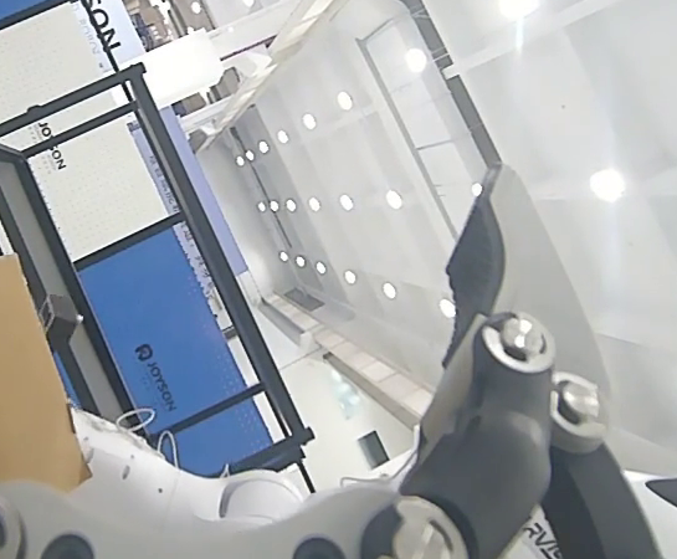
The camera depth at point (644, 183) is 491 centimeters.
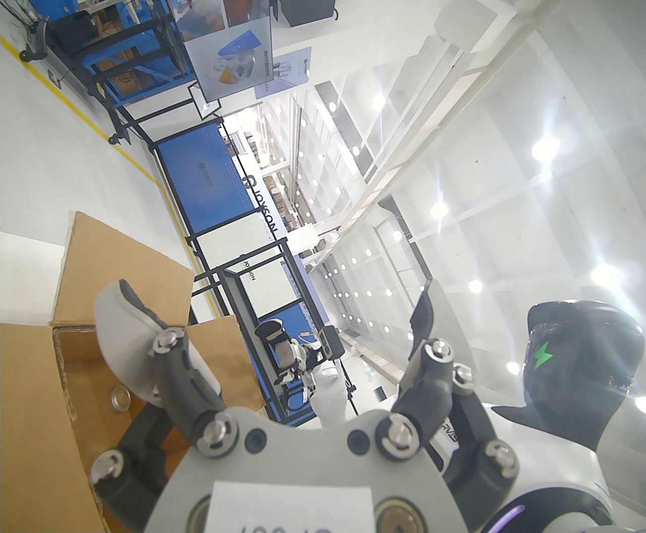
The camera depth at point (279, 138) is 546 centimeters.
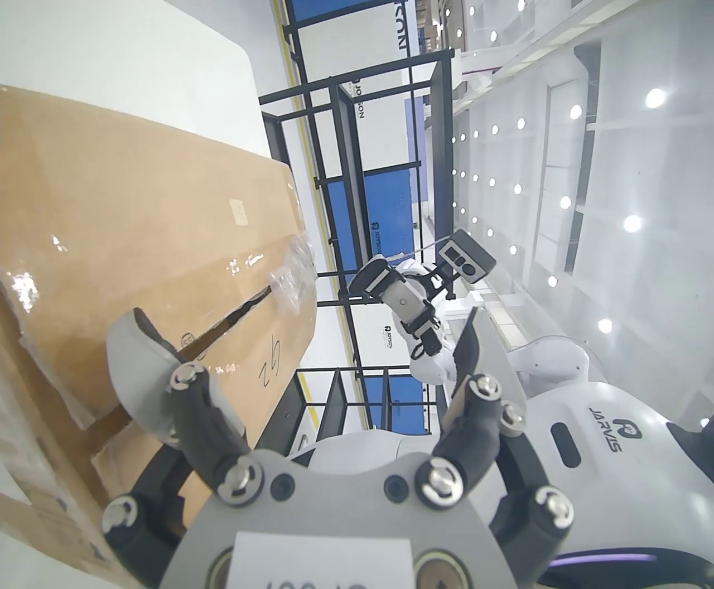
The camera depth at point (381, 450) is 50 centimeters.
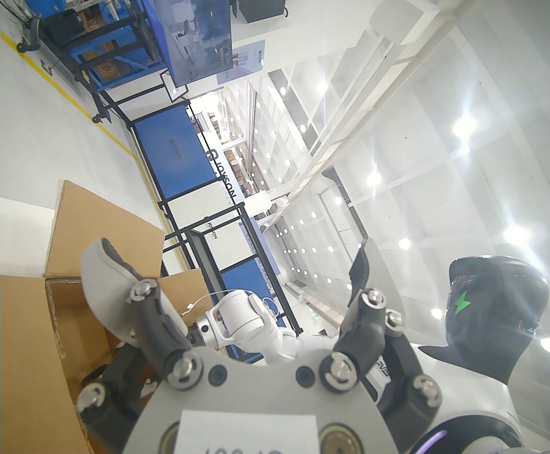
The camera depth at point (302, 262) is 656 centimeters.
